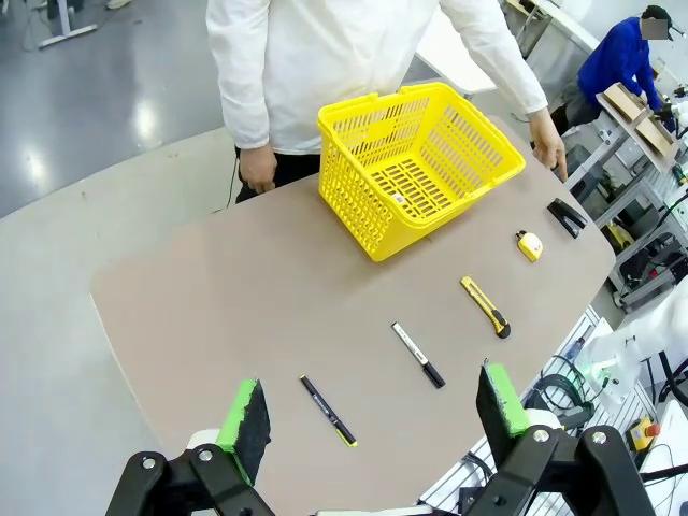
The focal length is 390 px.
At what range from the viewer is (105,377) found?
121.8 centimetres

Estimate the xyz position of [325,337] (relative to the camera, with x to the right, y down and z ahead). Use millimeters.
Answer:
(-29, 120, 623)

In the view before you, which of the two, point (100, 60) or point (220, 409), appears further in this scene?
point (100, 60)

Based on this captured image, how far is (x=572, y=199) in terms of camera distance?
1.017 metres

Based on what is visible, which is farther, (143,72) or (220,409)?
(143,72)

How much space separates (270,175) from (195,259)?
24.5cm

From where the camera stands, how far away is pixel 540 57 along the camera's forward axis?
3131mm

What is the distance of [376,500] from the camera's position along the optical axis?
1.686ft

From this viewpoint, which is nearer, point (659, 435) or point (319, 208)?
point (319, 208)

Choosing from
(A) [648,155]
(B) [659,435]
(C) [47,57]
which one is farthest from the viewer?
(C) [47,57]

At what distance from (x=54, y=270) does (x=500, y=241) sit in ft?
5.453

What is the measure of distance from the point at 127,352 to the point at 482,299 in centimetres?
64.1

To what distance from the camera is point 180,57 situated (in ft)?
7.122

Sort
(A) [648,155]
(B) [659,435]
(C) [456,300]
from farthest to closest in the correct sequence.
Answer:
(A) [648,155], (B) [659,435], (C) [456,300]

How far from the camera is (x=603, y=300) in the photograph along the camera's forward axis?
7.016 ft

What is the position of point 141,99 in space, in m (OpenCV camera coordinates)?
(-1.168, -0.948, 1.912)

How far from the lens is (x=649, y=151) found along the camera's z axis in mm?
1562

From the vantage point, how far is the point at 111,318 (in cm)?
53.7

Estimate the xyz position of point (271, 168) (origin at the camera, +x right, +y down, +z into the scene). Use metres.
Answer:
(-0.143, -0.190, 0.756)

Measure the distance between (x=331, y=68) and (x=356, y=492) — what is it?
2.327 ft

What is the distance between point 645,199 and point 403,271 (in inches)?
103.34

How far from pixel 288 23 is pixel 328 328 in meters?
0.518

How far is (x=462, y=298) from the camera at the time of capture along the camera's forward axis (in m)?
0.731
